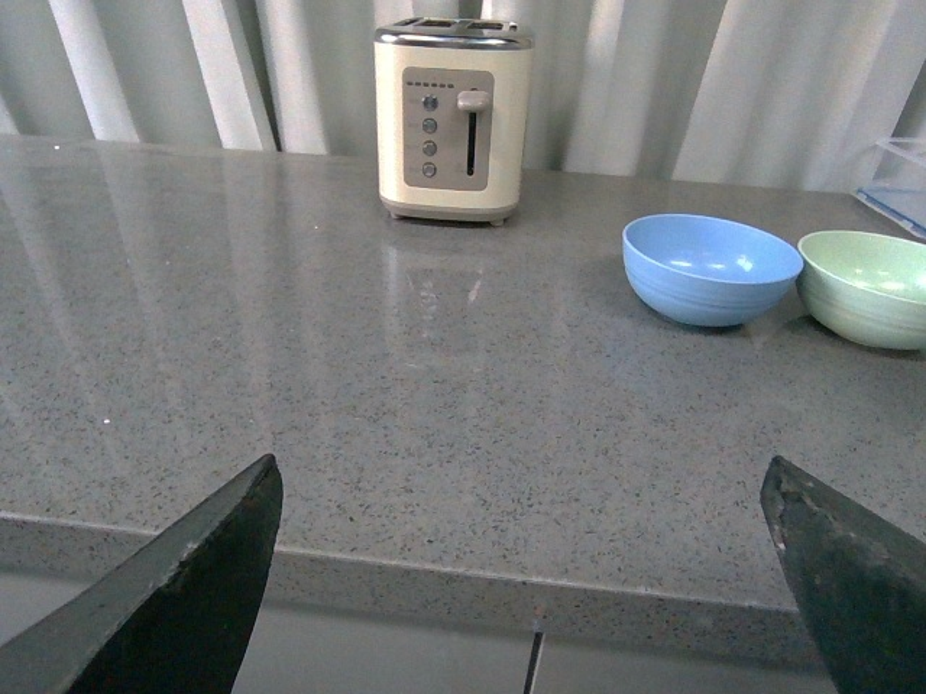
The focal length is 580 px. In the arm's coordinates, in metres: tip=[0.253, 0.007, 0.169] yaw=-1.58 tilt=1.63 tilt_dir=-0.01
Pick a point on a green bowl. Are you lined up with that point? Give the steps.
Green bowl: pixel (870, 314)
Spot straight below the gripper: below the image
Offset right in the image: about 0.275 m
Offset up in the image: about 0.285 m
Image right, in the arm's axes = (cos(yaw), sin(yaw)) = (cos(-1.58), sin(-1.58)) = (-0.009, -1.000)
Image up, in the arm's axes = (-sin(yaw), cos(yaw)) = (1.000, -0.009)
Move = offset right * image right + offset up * image up = 0.275 * (-0.009, -1.000) + 0.285 * (1.000, -0.009) = (0.283, -0.278) m
Goal = tip + move = (0.253, 0.007) + (0.283, -0.278) = (0.536, -0.271) m
Distance to move = sqrt(0.283^2 + (-0.278)^2) = 0.397 m
Lined up (within 0.02 m)? 0.397 >= 0.02, so no
